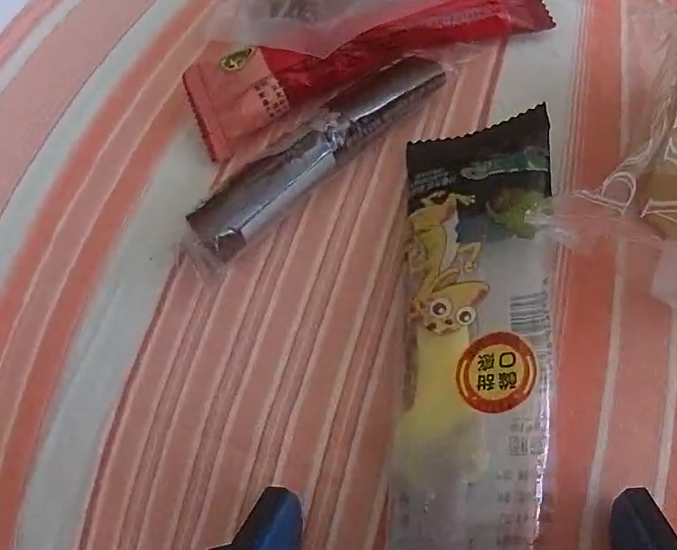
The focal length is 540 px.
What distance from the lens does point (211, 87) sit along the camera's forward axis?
140 mm

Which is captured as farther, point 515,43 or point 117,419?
point 515,43

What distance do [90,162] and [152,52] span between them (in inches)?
2.22

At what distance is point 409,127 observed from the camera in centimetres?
14.2

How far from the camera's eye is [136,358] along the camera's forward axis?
125 mm

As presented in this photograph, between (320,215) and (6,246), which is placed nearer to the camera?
(320,215)

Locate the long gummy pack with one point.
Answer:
(475, 478)

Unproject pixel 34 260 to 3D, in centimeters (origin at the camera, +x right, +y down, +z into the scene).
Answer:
(-9.7, -0.8, 15.2)

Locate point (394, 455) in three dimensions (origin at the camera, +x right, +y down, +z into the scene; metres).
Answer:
(0.010, 0.035, 0.100)

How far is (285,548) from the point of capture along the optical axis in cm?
8.9

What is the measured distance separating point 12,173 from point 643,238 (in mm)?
212

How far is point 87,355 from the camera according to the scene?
129 mm

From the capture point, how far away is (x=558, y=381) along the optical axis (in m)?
0.100

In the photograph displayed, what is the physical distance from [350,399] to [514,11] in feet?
0.415

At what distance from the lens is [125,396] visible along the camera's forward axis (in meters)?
0.121

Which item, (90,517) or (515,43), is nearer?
(90,517)

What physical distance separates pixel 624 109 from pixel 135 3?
0.717ft

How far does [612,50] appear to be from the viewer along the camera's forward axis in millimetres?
148
